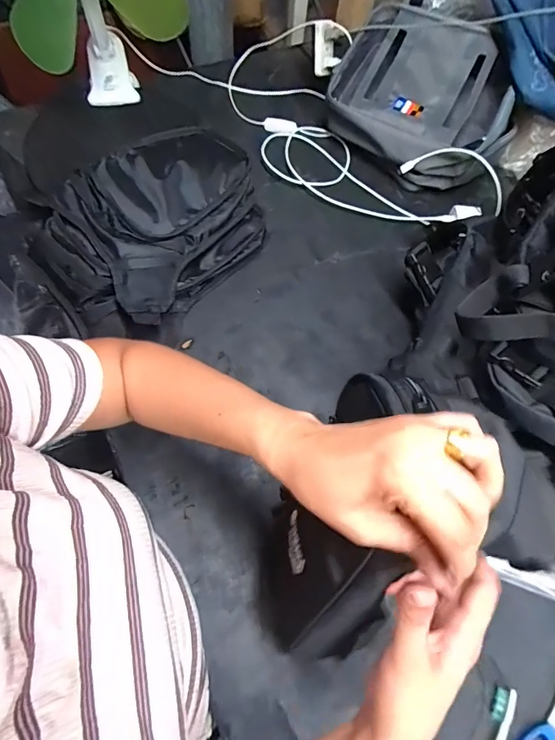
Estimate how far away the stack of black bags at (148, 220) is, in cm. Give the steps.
Edges: (61, 292), (248, 157)
Actual span ≈ 33.2 cm
Span in pixels = √((248 - 61)² + (292 - 157)²) = 231 px
Focal length ≈ 410 px
Distance from the camera = focal length × actual span / span in pixels = 410 × 33.2 / 231 = 58.9 cm
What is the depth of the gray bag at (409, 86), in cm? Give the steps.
Edges: (352, 43), (508, 140)
Actual span ≈ 31.2 cm
Span in pixels = √((508 - 352)² + (140 - 43)²) = 184 px
Distance from the camera = focal length × actual span / span in pixels = 410 × 31.2 / 184 = 69.5 cm
